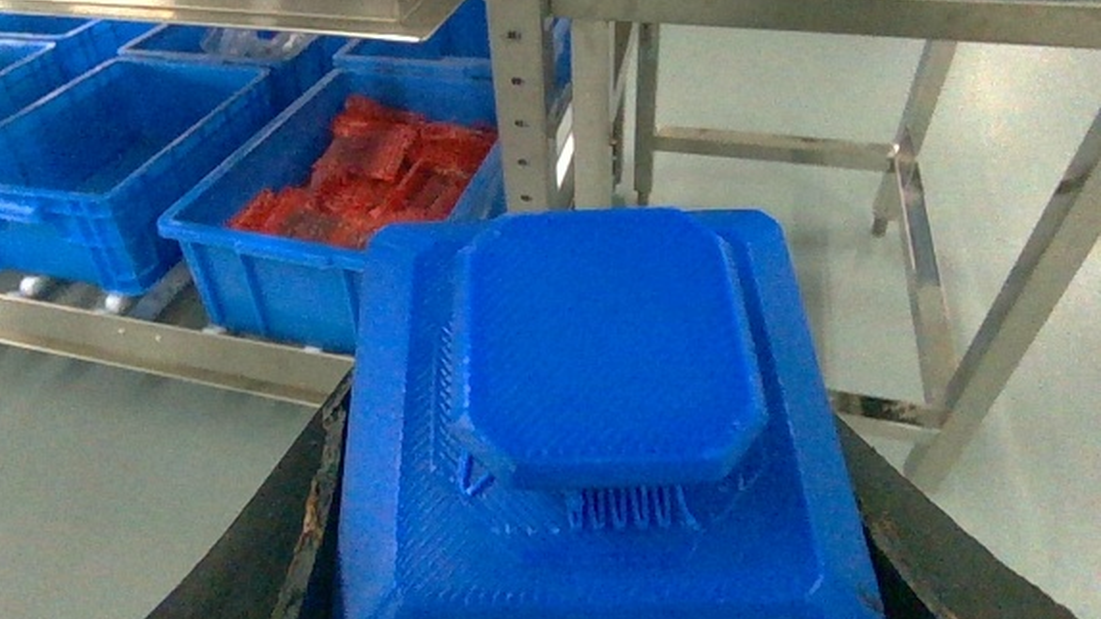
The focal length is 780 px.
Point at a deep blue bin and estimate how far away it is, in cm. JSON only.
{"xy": [594, 468], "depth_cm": 6.1}
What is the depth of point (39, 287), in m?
1.09
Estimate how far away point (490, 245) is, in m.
0.08
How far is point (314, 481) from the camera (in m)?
0.07
